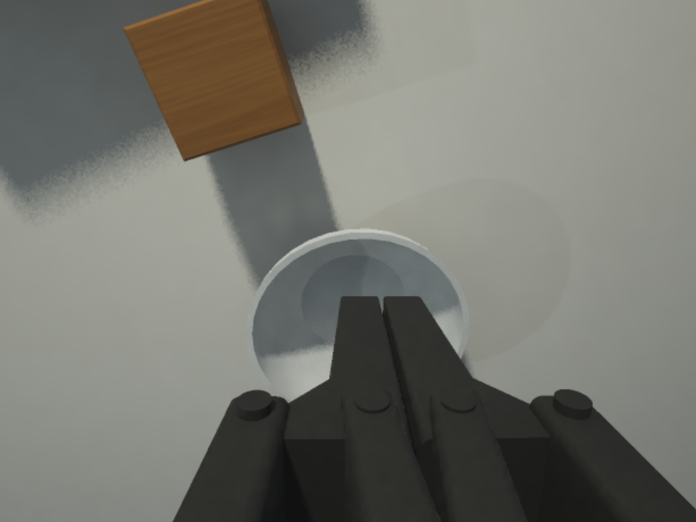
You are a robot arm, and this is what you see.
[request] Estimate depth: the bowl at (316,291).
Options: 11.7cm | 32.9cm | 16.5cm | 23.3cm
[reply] 23.3cm
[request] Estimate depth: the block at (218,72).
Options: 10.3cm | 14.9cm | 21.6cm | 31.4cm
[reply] 14.9cm
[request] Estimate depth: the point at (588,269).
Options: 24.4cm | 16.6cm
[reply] 24.4cm
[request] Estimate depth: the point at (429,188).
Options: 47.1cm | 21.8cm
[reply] 21.8cm
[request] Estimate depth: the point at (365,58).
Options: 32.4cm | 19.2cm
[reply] 19.2cm
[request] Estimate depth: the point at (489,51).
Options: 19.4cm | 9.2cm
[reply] 19.4cm
